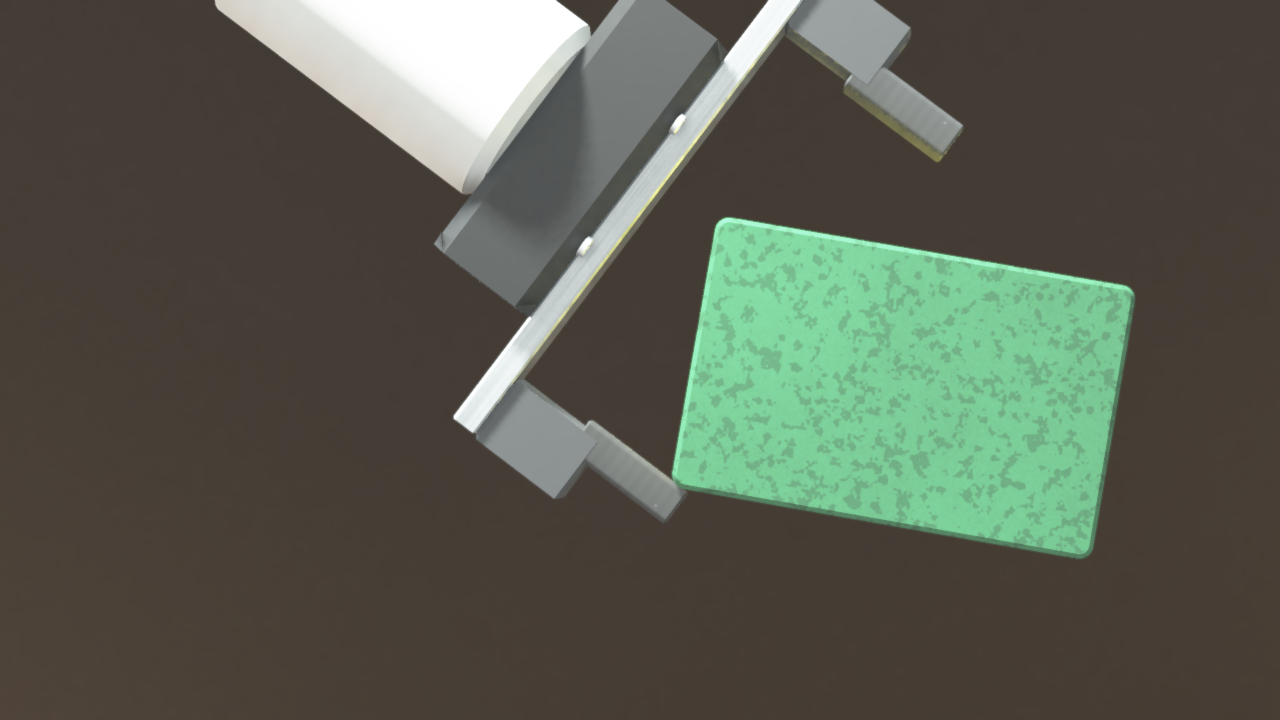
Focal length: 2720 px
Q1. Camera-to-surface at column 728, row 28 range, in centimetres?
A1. 77.4

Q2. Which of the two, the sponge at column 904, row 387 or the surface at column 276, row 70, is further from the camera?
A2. surface at column 276, row 70

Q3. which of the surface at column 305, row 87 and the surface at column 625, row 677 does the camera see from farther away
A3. surface at column 625, row 677

